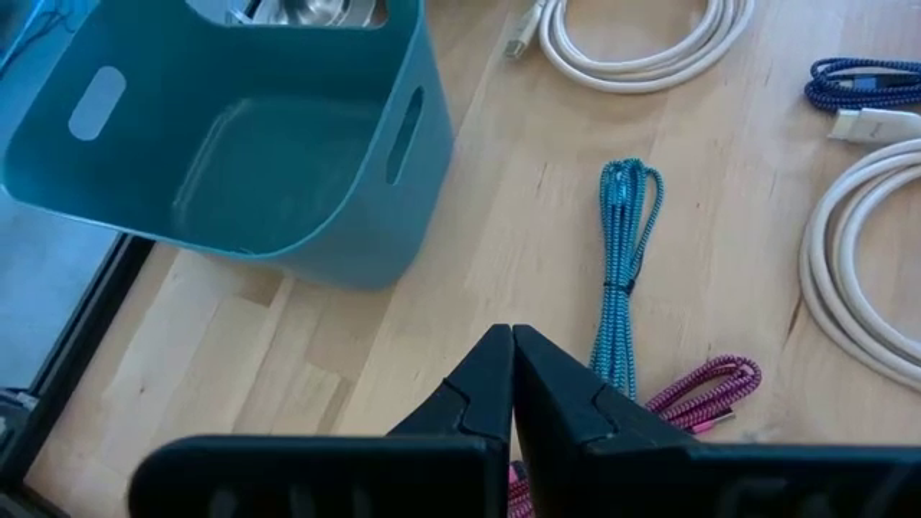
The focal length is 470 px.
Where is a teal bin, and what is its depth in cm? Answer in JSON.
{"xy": [238, 141], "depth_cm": 42.4}
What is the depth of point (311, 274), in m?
0.264
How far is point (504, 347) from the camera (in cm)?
9.0
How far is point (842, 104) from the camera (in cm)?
29.0
